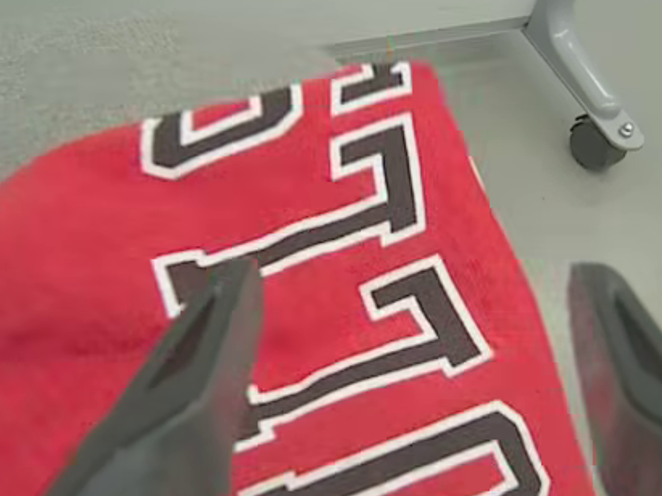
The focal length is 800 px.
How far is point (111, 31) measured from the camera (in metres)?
0.358

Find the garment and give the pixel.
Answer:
(356,396)

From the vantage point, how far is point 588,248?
0.806 m

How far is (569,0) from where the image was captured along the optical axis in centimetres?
84.3

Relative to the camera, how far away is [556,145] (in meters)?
0.891

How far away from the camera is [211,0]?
27.08 inches

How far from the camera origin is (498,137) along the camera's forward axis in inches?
34.83

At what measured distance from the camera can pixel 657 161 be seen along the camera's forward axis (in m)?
0.902
